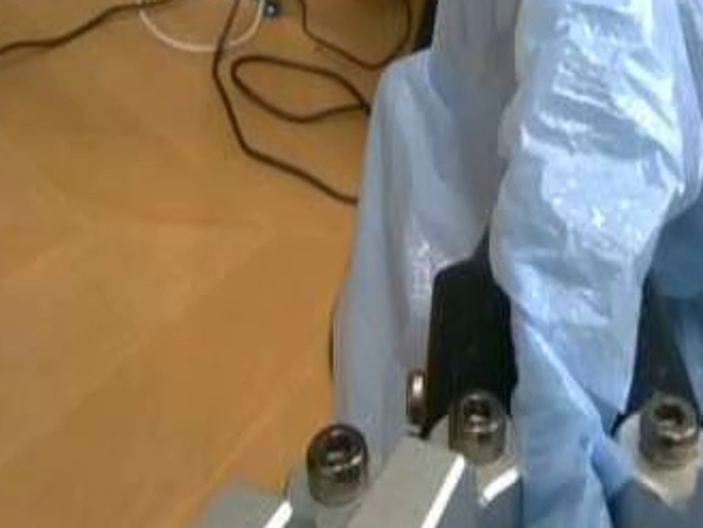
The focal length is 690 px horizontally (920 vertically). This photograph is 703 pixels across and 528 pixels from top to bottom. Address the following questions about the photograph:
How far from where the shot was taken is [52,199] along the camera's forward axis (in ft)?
2.735

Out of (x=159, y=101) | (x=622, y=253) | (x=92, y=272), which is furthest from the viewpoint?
(x=159, y=101)

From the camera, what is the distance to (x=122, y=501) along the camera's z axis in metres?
0.651

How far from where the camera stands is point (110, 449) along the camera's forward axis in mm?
676

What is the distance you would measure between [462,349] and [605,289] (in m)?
0.022

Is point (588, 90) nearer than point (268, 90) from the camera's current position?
Yes

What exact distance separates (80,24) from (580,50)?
1015mm

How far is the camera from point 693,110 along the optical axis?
4.51 inches

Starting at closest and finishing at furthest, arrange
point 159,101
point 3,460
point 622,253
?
point 622,253, point 3,460, point 159,101

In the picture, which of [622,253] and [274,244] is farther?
[274,244]

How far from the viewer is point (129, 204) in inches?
33.24

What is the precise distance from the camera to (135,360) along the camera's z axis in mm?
733

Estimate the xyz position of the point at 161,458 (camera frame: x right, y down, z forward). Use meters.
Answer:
(-0.169, 0.134, 0.677)

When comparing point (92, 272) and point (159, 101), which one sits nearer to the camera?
point (92, 272)

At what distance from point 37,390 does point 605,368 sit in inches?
27.16

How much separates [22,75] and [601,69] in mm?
957

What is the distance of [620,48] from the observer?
10.5 centimetres

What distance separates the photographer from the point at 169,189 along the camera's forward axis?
86.8cm

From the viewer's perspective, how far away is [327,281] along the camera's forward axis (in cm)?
82.2

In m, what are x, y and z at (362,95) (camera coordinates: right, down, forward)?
(0.021, -0.186, 1.027)

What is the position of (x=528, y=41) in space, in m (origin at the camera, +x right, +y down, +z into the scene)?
(0.029, -0.027, 0.110)

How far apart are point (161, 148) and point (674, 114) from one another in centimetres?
84.8

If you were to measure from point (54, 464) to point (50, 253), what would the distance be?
0.197 metres
